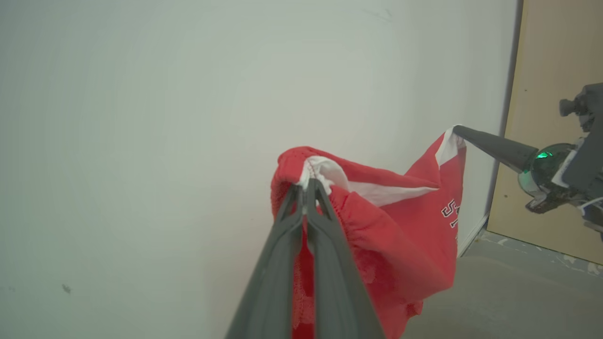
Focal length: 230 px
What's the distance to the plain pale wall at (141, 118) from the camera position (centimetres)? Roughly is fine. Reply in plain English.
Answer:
The camera is separated from the plain pale wall at (141, 118) by 19 centimeters.
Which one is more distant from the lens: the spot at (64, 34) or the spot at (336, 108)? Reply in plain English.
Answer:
Checking the spot at (64, 34) against the spot at (336, 108), the farther from the camera turns out to be the spot at (336, 108).
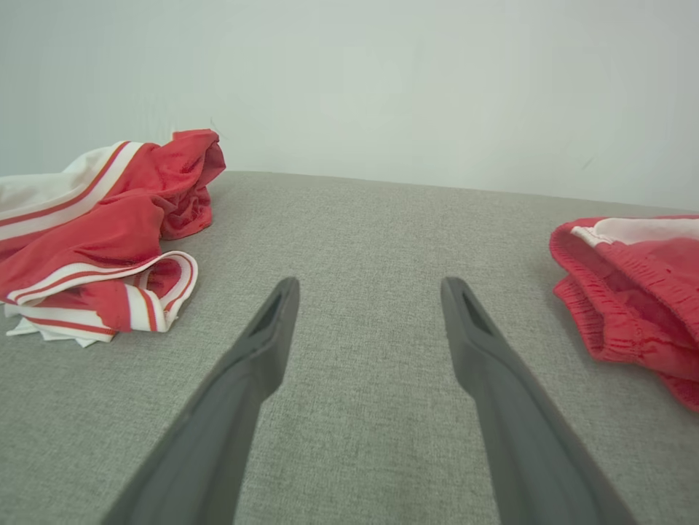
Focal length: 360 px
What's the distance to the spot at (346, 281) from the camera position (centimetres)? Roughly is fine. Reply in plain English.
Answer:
The camera is separated from the spot at (346, 281) by 26 centimeters.
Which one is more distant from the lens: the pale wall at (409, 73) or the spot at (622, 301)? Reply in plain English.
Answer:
Checking the pale wall at (409, 73) against the spot at (622, 301), the farther from the camera turns out to be the pale wall at (409, 73).
